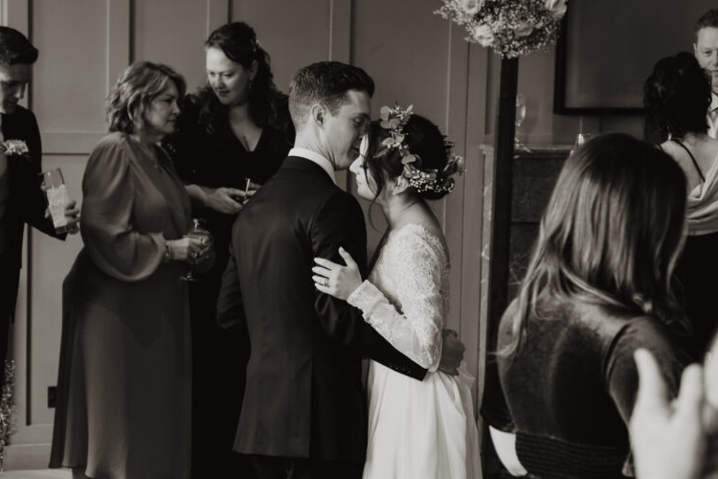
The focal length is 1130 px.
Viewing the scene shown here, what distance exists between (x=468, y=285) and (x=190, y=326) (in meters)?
1.77

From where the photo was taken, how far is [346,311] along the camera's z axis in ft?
9.97

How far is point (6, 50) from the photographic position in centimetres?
400

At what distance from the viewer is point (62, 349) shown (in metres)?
4.35

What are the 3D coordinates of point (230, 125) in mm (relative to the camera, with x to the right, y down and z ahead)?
(-527, -469, 4635)

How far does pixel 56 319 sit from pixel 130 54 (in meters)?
1.28

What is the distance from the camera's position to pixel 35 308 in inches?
206

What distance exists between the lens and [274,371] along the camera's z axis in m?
3.14

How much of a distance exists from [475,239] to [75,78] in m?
2.12

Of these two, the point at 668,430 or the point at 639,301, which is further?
the point at 639,301

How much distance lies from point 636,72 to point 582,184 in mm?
4002

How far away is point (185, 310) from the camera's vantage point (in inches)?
175

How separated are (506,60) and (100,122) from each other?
1966mm

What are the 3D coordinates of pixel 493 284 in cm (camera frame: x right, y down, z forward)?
(54, 18, 457)

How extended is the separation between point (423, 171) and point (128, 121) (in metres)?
1.51

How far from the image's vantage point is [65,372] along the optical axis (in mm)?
4328

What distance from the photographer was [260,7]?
5.43 m

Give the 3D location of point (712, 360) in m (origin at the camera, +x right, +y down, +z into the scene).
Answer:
(0.41, 0.14, 1.33)

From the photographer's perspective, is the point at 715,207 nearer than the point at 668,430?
No

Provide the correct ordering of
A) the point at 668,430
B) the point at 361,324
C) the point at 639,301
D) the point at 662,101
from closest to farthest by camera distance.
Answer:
the point at 668,430 → the point at 639,301 → the point at 361,324 → the point at 662,101

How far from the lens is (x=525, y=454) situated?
2155mm

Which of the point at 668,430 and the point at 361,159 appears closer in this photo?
the point at 668,430

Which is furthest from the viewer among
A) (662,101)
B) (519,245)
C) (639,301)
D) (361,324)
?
(519,245)
